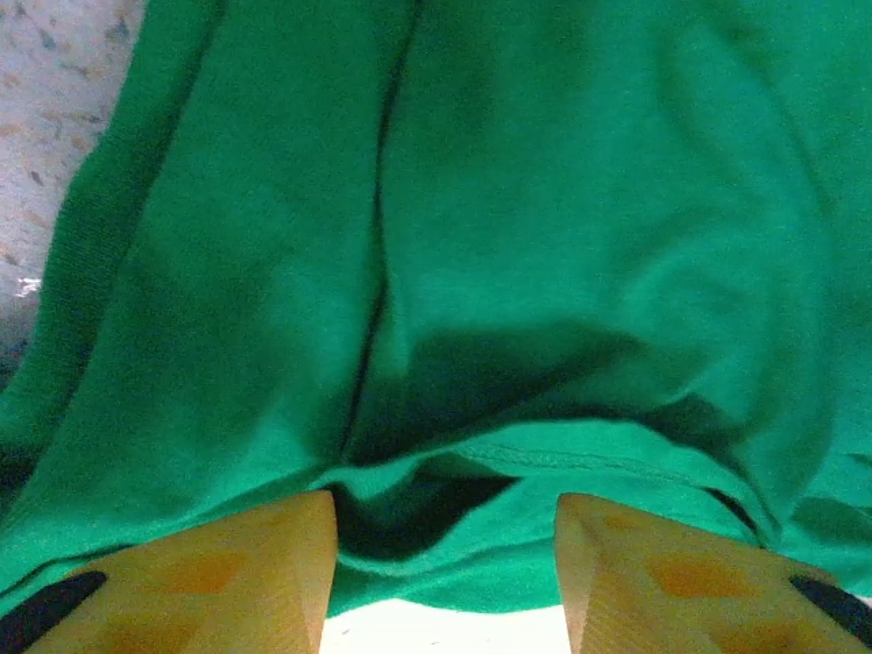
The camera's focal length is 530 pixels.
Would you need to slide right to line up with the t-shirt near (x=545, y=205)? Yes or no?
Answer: Yes.
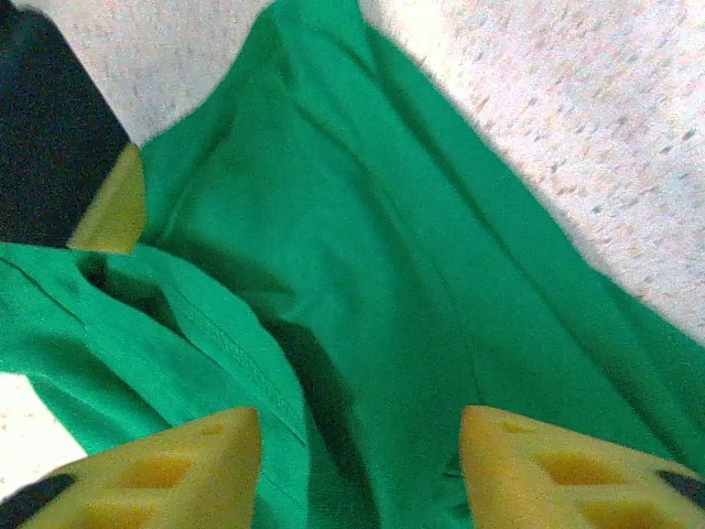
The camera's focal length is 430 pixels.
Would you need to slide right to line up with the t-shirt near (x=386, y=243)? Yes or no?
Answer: Yes.
